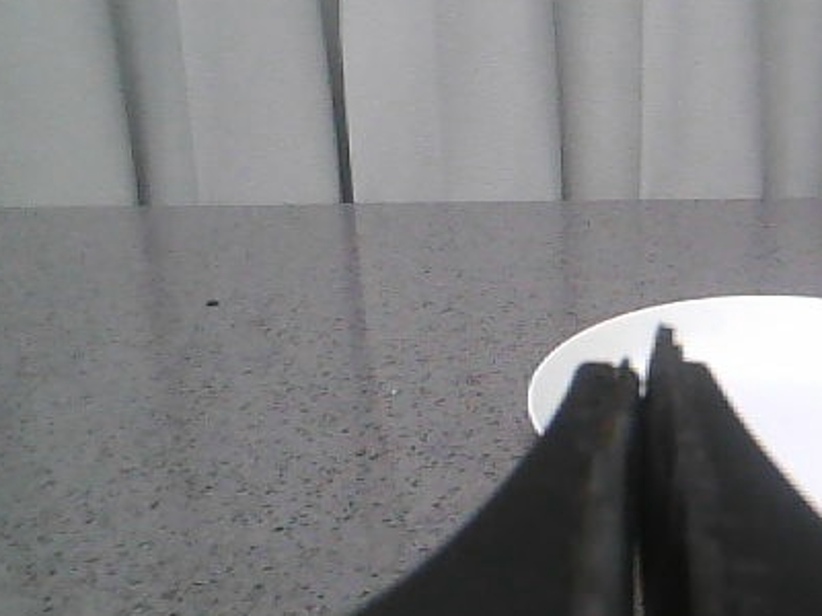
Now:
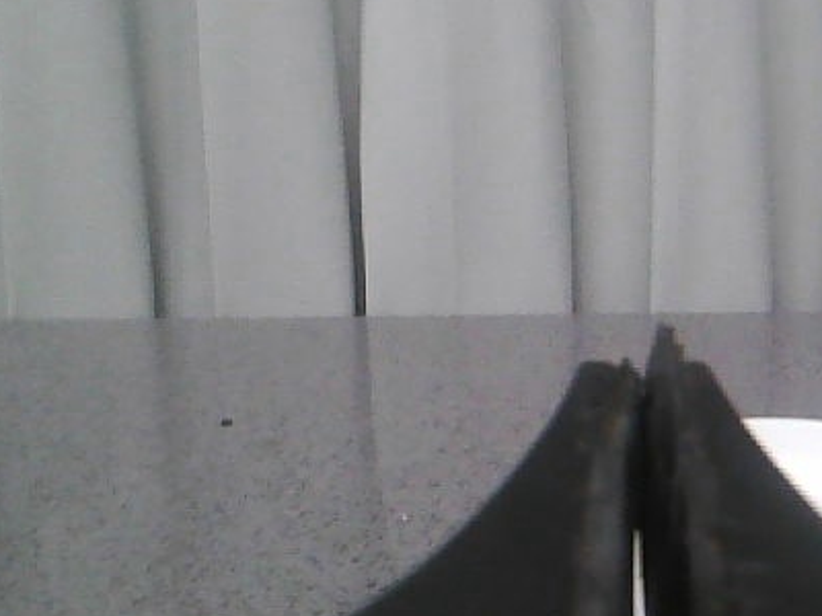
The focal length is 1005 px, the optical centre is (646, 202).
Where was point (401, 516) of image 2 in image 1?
[390, 389]
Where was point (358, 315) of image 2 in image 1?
[345, 201]
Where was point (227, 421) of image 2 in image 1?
[213, 302]
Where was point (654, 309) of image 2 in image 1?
[644, 194]
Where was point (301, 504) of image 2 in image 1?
[289, 379]
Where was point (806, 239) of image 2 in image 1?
[799, 123]
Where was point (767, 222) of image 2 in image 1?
[759, 106]
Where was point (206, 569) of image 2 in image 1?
[194, 440]
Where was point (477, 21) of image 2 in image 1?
out of view
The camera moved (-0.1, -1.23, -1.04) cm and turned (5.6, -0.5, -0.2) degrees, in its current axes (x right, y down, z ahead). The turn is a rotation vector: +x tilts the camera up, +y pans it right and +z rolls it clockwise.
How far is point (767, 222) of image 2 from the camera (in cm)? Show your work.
Match in image 1: (759, 106)
Lens distortion: small
With the camera's turn undone = (759, 106) rotated by (-5.6, 0.5, 0.2) degrees = (768, 205)
Disparity in y = 205 − 222 = -17 px
Pixels from centre = 205 − 202 = 3 px
Depth = (focal length × move down − pixels from centre × move ahead) ÷ disparity = (1005 × (-1.23) − 3 × (-1.04)) ÷ (-17) = (-1236.15 − (-3.12)) ÷ (-17) = -1233.03 ÷ (-17) = 72.5 cm
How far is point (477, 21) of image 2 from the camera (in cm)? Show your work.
Match in image 1: out of view, so can't triangulate
Depth ≈ 70.0 cm
